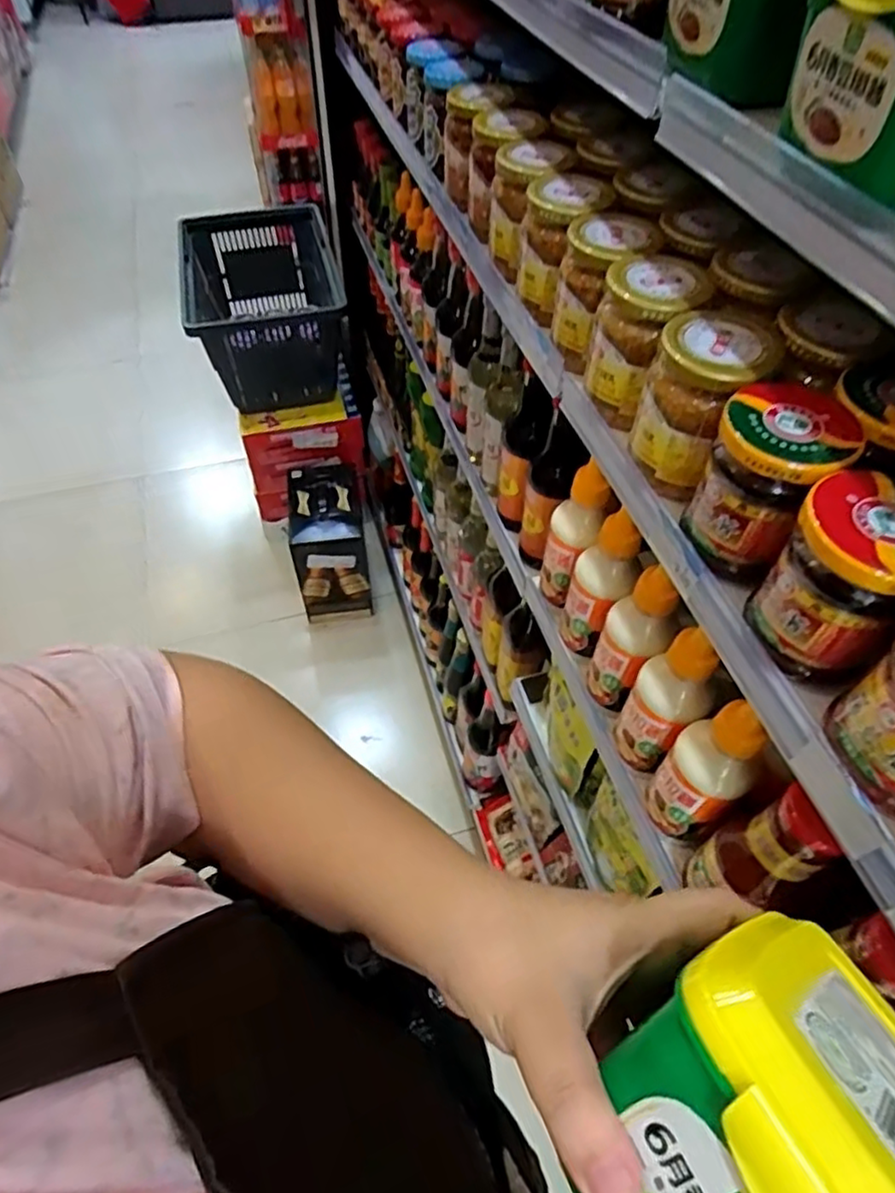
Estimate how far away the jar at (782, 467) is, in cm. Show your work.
Endpoints: (834, 396), (702, 558)
Real size ~ 11.0 cm
Apparent size = sqrt((834 - 702)**2 + (558 - 396)**2) = 209 px
Focal length ~ 670 px
Distance = focal length * real size / apparent size = 670 * 11.0 / 209 = 35.3 cm
